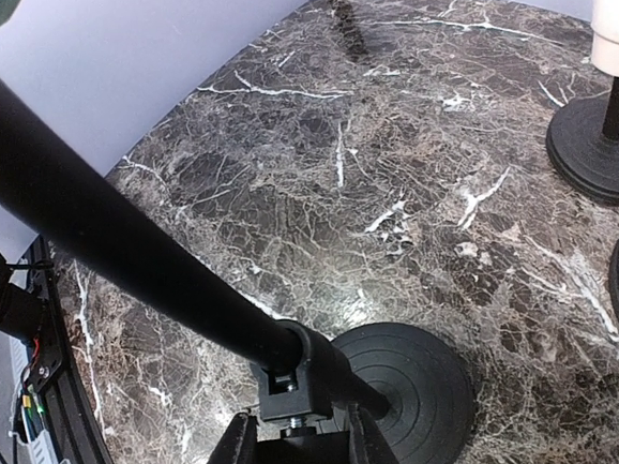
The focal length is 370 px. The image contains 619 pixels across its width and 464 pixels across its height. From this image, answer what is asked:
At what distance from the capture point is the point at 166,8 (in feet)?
1.580

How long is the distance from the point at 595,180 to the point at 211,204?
0.349 m

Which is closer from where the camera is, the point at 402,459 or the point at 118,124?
the point at 402,459

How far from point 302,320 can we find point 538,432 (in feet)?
0.583

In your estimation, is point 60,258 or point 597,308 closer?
point 597,308

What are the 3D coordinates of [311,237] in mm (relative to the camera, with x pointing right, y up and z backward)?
(1, -4, -299)

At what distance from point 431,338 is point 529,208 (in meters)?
0.125

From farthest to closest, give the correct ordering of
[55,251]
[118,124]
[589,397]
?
[118,124] → [55,251] → [589,397]

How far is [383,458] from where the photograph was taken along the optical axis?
71mm

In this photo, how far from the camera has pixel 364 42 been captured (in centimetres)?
43.6

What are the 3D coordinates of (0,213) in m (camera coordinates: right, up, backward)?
(-0.516, 0.034, -0.462)

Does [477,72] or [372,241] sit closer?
[372,241]

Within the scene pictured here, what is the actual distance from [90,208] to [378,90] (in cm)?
37.3

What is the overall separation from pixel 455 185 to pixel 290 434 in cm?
24.5

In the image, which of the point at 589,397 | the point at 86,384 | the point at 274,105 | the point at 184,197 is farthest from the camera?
the point at 274,105

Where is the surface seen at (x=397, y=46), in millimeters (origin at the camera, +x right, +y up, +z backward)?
(110, 228, -405)

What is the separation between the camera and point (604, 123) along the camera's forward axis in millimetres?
213

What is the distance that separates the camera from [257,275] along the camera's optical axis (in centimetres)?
29.8

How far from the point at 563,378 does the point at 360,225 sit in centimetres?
18.6

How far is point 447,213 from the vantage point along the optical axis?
0.263 meters

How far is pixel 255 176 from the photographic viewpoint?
1.203 ft

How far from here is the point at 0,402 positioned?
0.340 meters

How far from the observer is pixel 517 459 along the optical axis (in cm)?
15.9
